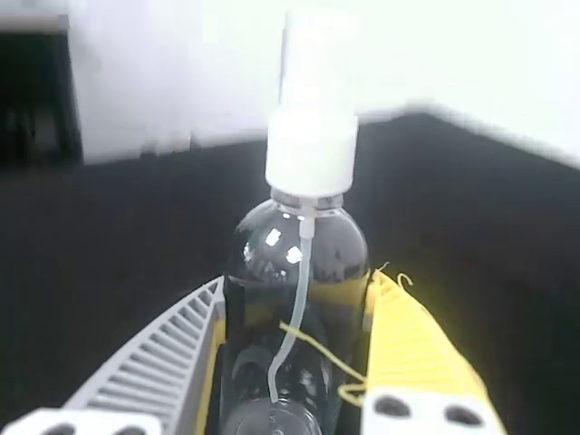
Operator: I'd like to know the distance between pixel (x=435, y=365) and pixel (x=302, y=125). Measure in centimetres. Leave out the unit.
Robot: 6.2
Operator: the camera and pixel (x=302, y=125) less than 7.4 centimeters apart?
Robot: no
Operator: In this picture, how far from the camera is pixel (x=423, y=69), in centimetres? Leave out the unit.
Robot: 76.7
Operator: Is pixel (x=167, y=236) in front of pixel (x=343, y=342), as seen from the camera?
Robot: no
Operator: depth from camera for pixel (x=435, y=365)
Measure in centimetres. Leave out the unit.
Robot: 8.6
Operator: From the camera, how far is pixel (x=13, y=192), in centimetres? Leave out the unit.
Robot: 34.6
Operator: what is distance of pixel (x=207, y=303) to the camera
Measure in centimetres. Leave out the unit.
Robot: 11.9
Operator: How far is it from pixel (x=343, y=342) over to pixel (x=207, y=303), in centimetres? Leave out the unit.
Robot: 4.1
